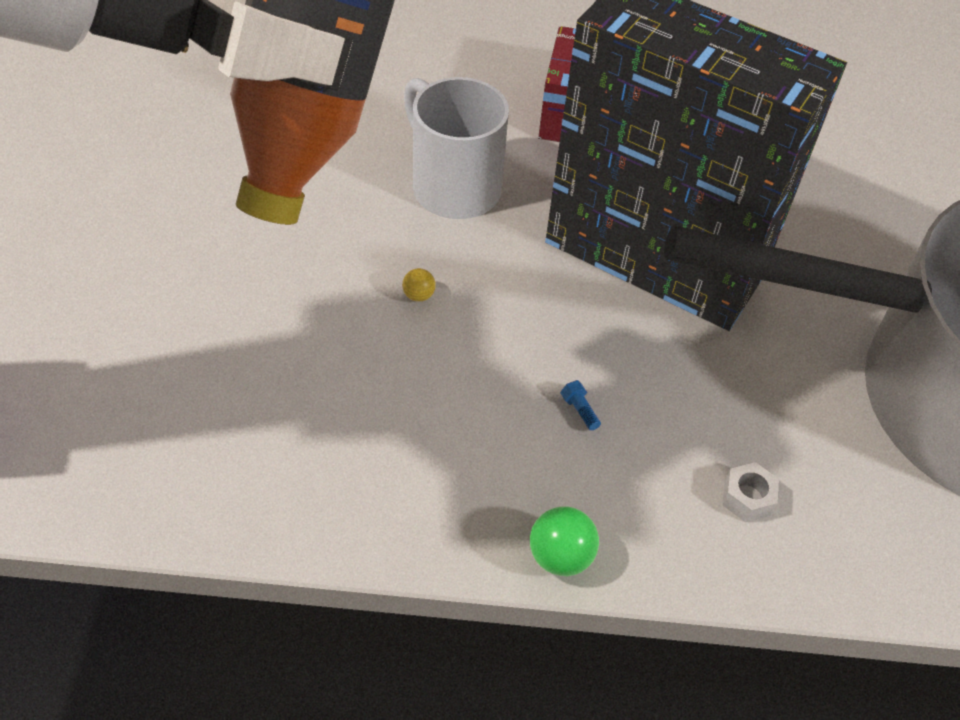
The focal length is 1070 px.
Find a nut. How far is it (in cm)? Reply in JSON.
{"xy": [756, 481], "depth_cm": 71.4}
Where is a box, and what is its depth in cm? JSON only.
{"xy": [682, 142], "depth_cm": 70.2}
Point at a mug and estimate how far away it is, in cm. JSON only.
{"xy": [457, 162], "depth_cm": 80.8}
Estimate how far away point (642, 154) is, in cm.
72.8
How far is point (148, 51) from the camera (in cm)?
96.3
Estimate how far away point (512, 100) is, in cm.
94.7
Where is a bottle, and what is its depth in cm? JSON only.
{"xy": [302, 112], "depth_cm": 46.5}
